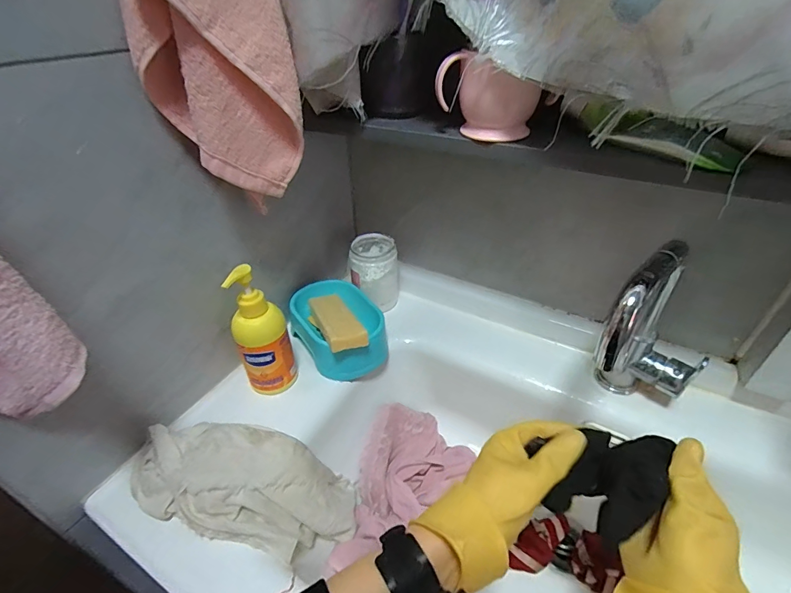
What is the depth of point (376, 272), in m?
0.587
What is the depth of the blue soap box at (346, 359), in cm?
56.0
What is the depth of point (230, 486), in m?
0.388
